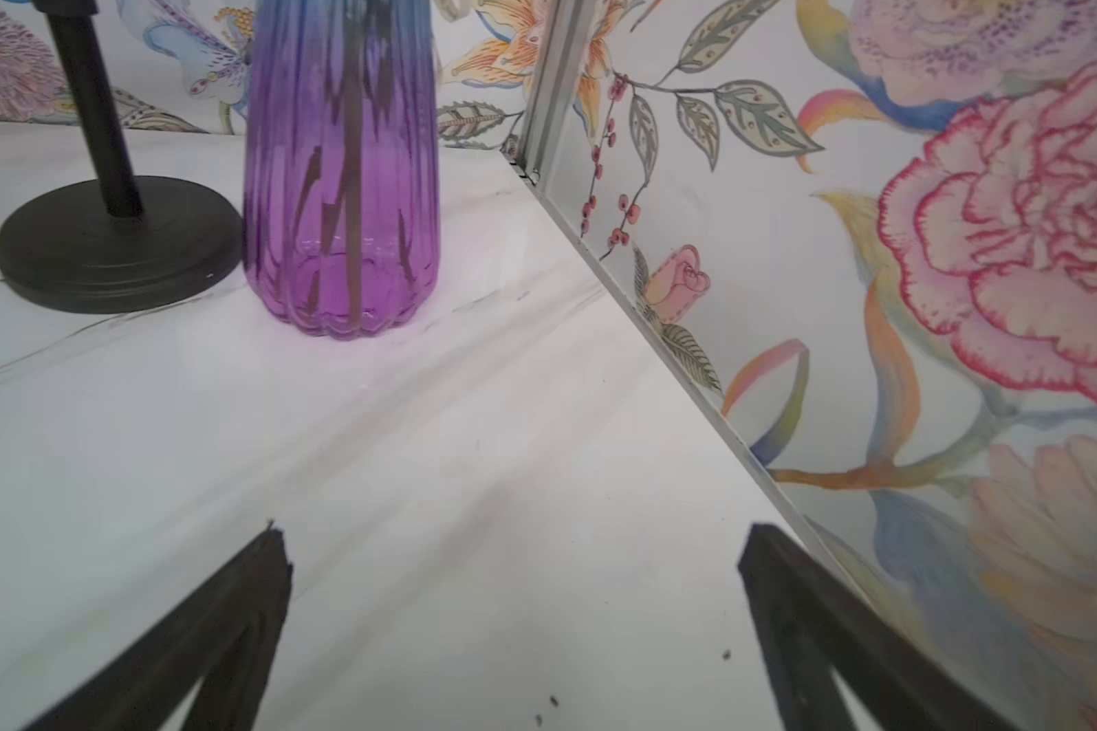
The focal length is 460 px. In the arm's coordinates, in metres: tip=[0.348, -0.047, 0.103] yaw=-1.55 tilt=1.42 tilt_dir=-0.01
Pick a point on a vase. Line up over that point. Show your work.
Vase: at (342, 202)
Spot straight below the gripper: (453, 718)
Offset right in the image ≈ -0.079 m
Offset up in the image ≈ 0.145 m
Image right, in the arm's axes = (cos(yaw), sin(yaw)) = (cos(-1.55), sin(-1.55)) = (0.021, -1.000)
Image up, in the arm's axes = (-sin(yaw), cos(yaw)) = (1.000, 0.021)
Move = offset right × image right + offset up × image up = -0.079 × (0.021, -1.000) + 0.145 × (1.000, 0.021) = (0.143, 0.082) m
New position = tip + move = (0.348, -0.047) + (0.143, 0.082) = (0.491, 0.035) m
Distance to move = √(0.143² + 0.082²) = 0.165 m
Lined up already (within 0.02 m)? 0.165 ≥ 0.02, so no
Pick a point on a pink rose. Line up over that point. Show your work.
Pink rose: at (681, 282)
Spot straight below the gripper: (453, 718)
Offset right in the image ≈ 0.156 m
Offset up in the image ≈ 0.271 m
Image right, in the arm's axes = (cos(yaw), sin(yaw)) = (cos(-1.55), sin(-1.55)) = (0.021, -1.000)
Image up, in the arm's axes = (-sin(yaw), cos(yaw)) = (1.000, 0.021)
Move = offset right × image right + offset up × image up = 0.156 × (0.021, -1.000) + 0.271 × (1.000, 0.021) = (0.274, -0.150) m
New position = tip + move = (0.348, -0.047) + (0.274, -0.150) = (0.622, -0.197) m
Distance to move = √(0.274² + (-0.150)²) = 0.312 m
Lined up already (within 0.02 m)? 0.312 ≥ 0.02, so no
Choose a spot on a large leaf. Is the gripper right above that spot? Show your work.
Large leaf: at (722, 27)
Spot straight below the gripper: (453, 718)
Offset right in the image ≈ 0.134 m
Offset up in the image ≈ 0.331 m
Image right, in the arm's axes = (cos(yaw), sin(yaw)) = (cos(-1.55), sin(-1.55)) = (0.021, -1.000)
Image up, in the arm's axes = (-sin(yaw), cos(yaw)) = (1.000, 0.021)
Move = offset right × image right + offset up × image up = 0.134 × (0.021, -1.000) + 0.331 × (1.000, 0.021) = (0.334, -0.127) m
New position = tip + move = (0.348, -0.047) + (0.334, -0.127) = (0.682, -0.174) m
Distance to move = √(0.334² + (-0.127)²) = 0.357 m
Lined up (within 0.02 m)? 0.357 ≥ 0.02, so no
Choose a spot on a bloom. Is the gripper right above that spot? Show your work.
Bloom: at (1034, 225)
Spot straight below the gripper: (453, 718)
Offset right in the image ≈ 0.222 m
Offset up in the image ≈ 0.136 m
Image right, in the arm's axes = (cos(yaw), sin(yaw)) = (cos(-1.55), sin(-1.55)) = (0.021, -1.000)
Image up, in the arm's axes = (-sin(yaw), cos(yaw)) = (1.000, 0.021)
Move = offset right × image right + offset up × image up = 0.222 × (0.021, -1.000) + 0.136 × (1.000, 0.021) = (0.141, -0.219) m
New position = tip + move = (0.348, -0.047) + (0.141, -0.219) = (0.489, -0.266) m
Distance to move = √(0.141² + (-0.219)²) = 0.260 m
Lined up (within 0.02 m)? 0.260 ≥ 0.02, so no
